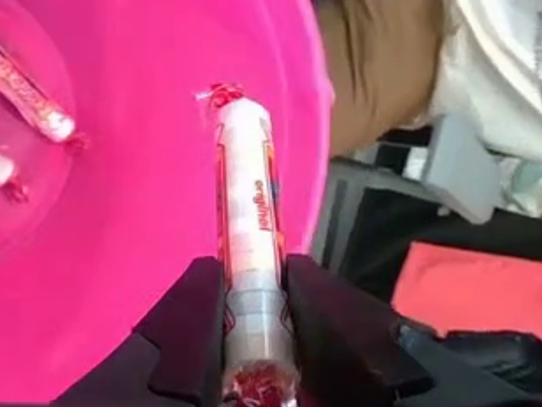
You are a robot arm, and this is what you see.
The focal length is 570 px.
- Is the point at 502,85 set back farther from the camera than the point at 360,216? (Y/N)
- N
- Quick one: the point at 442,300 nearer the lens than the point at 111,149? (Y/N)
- N
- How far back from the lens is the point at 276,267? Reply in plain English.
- 9.9cm from the camera.
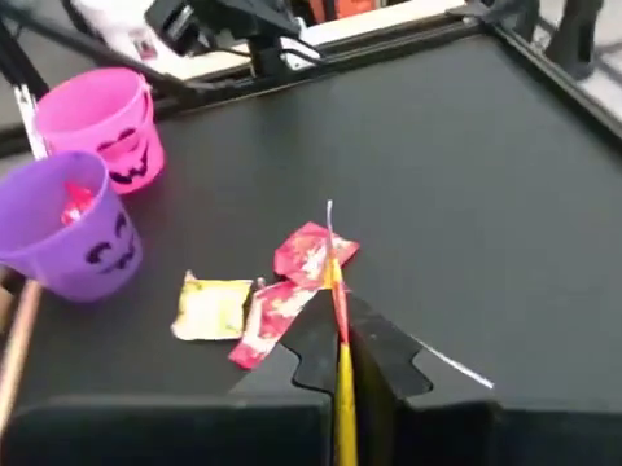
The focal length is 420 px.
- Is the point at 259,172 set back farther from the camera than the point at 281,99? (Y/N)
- N
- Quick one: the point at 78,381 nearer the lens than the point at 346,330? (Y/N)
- N
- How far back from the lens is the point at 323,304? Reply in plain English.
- 9.6cm from the camera.
